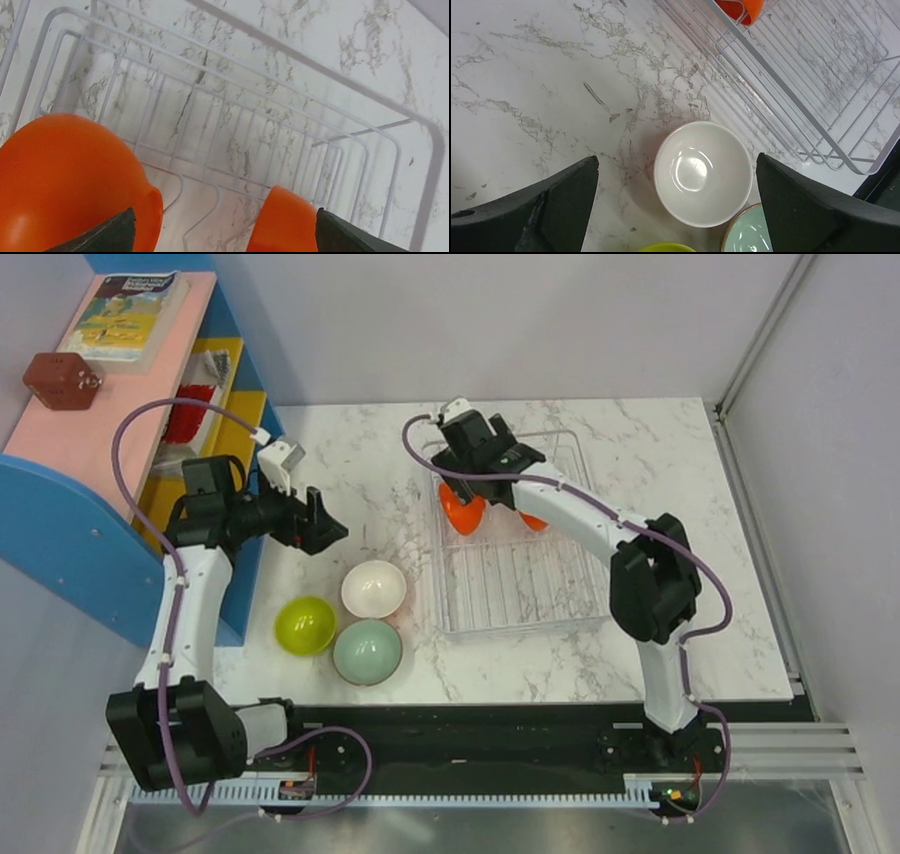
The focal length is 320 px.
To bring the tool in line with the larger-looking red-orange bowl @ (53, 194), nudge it left.
